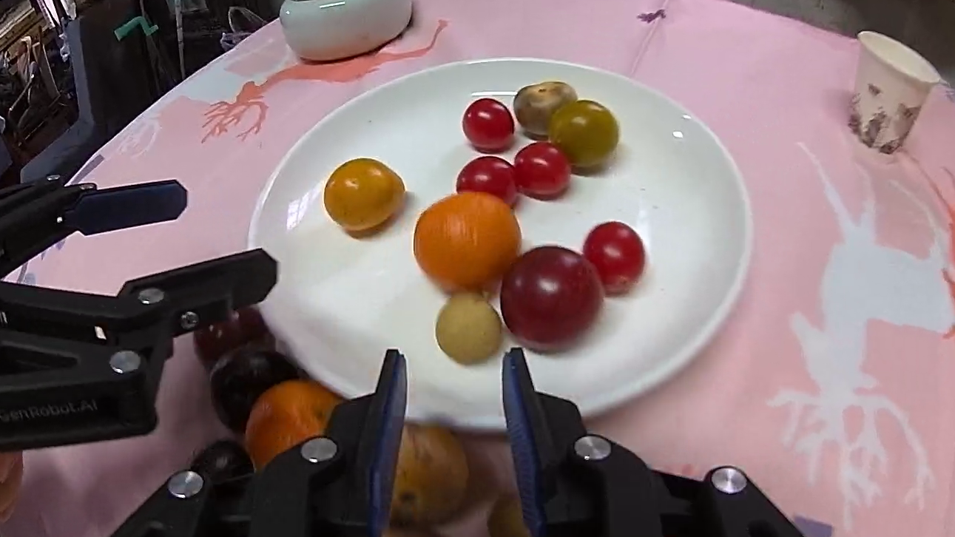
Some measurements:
**Question:** If you set aside whichever of the pale lidded ceramic jar at pixel 345,7 and the small tan fruit at pixel 469,328 is farther from the camera, is the small tan fruit at pixel 469,328 what remains?
A: yes B: no
**Answer:** A

**Question:** Which side of the pale lidded ceramic jar at pixel 345,7 needs a block so the dark red plum at pixel 552,295 can't slide sideways into it, right or left, from the camera's view?
A: left B: right
**Answer:** B

**Question:** If the pale lidded ceramic jar at pixel 345,7 were pulled directly toward the dark red plum at pixel 552,295, would it move to the right or left in the image?
A: right B: left
**Answer:** A

**Question:** If a sorter got both items wrong, which would it have put in the 'small' bin: the small tan fruit at pixel 469,328 or the pale lidded ceramic jar at pixel 345,7?
A: the small tan fruit B: the pale lidded ceramic jar
**Answer:** B

**Question:** Which of the pale lidded ceramic jar at pixel 345,7 or the small tan fruit at pixel 469,328 has the larger y coordinate if y increases upward in the image?
A: the pale lidded ceramic jar B: the small tan fruit
**Answer:** A

